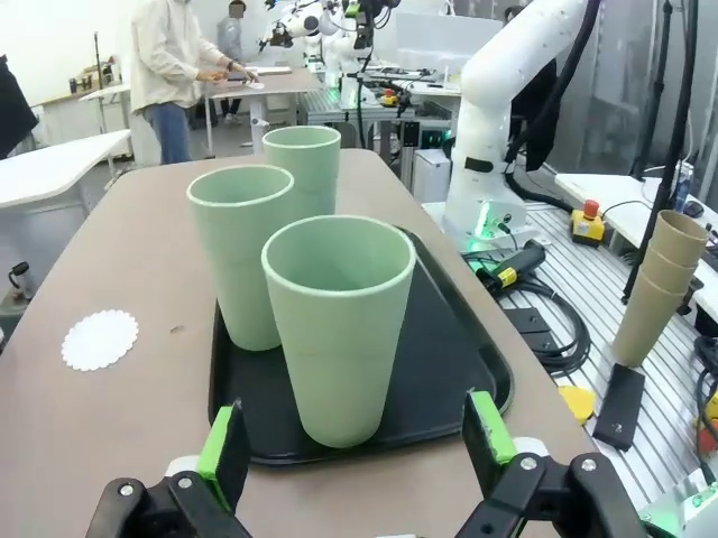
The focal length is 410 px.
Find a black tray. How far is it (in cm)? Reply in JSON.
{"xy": [447, 355], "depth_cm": 37.7}
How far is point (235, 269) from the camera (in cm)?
31.3
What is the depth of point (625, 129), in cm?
264.7
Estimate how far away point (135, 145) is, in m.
3.40
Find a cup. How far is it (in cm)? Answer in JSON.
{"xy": [340, 271], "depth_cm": 28.3}
